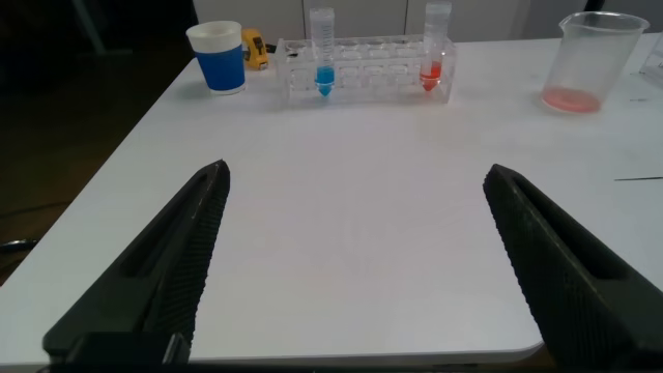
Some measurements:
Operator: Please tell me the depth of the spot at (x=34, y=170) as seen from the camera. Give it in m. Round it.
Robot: 1.67 m
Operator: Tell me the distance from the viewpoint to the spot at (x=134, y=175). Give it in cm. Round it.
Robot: 37 cm
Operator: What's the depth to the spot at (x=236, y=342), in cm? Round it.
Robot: 23 cm
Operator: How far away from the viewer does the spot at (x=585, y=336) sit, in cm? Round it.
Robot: 7 cm
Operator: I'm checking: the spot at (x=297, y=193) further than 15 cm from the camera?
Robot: yep
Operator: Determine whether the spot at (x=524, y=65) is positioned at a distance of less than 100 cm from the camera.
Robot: yep
